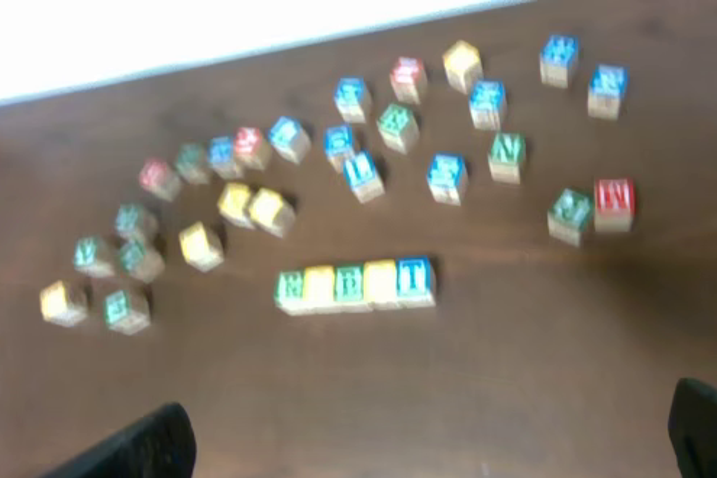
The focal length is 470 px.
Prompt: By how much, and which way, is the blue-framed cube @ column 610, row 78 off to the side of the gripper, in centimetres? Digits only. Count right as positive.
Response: 18.2

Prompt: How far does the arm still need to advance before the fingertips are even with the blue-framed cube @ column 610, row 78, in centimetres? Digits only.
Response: 40.8

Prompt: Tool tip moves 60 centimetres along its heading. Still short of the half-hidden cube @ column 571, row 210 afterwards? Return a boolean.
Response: false

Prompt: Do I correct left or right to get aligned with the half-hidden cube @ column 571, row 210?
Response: right

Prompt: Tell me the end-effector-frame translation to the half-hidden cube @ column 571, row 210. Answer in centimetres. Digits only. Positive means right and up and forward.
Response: [13.1, -5.9, 31.5]

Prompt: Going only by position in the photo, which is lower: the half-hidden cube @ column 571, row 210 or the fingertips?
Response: the fingertips

